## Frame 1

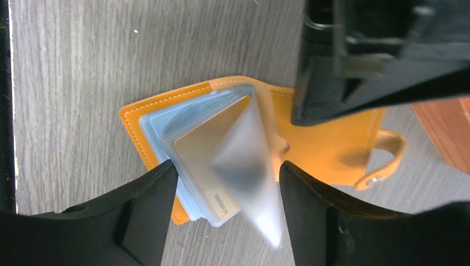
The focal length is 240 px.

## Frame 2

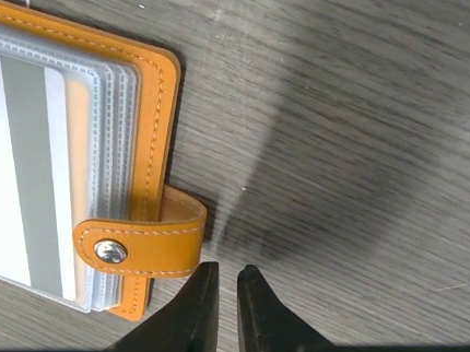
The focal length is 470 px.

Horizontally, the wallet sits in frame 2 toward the left.
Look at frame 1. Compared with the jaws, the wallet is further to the right in the image.
